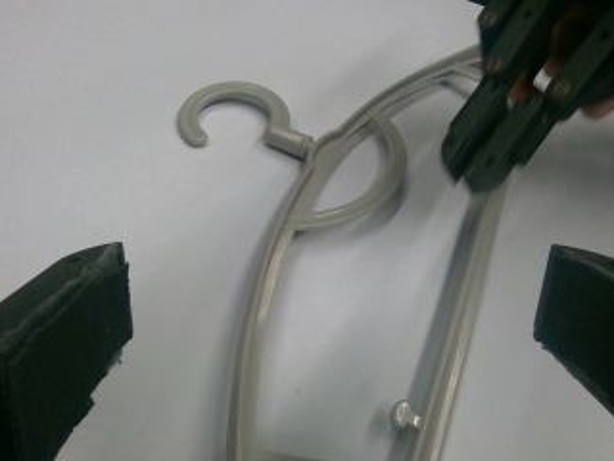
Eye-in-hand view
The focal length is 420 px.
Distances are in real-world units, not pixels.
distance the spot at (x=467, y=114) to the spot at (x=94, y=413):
18.6 cm
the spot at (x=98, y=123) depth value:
23.8 cm
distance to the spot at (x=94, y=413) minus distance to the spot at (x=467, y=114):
-3.7 cm
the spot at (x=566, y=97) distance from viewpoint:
16.0 cm
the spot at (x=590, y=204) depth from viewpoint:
26.3 cm
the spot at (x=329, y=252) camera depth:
20.6 cm
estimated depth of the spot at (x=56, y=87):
25.3 cm
